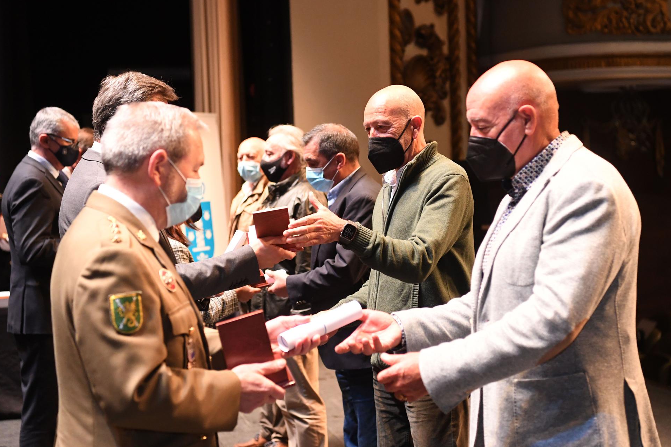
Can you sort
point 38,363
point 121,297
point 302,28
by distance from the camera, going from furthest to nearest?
1. point 302,28
2. point 38,363
3. point 121,297

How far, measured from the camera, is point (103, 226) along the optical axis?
1.43m

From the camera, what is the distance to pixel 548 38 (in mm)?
6467

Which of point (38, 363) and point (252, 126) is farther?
point (252, 126)

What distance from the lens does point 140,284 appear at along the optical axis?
1393 millimetres

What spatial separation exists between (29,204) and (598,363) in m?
2.96

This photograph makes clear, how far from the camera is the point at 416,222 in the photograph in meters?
2.47

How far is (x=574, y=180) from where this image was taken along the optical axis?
5.04ft

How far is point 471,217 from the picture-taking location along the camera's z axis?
2.57 metres

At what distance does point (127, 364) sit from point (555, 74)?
5.93m

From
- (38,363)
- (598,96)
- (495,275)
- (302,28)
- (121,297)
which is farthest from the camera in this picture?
(598,96)

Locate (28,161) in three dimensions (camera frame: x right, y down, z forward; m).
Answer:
(-1.62, -0.33, 3.65)

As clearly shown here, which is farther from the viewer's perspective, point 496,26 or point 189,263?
point 496,26

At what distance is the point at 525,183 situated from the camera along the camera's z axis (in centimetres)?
175

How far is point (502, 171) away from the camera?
179cm

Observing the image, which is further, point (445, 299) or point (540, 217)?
point (445, 299)

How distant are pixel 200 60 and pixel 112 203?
201 inches

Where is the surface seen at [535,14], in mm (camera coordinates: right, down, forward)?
(1879, -1963, 6511)

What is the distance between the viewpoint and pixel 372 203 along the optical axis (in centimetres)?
328

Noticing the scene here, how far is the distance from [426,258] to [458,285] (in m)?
0.29

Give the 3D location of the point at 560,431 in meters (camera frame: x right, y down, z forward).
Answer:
(0.51, 0.47, 1.56)

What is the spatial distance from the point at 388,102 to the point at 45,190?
1.94 meters

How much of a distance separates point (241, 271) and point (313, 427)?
1.50 meters
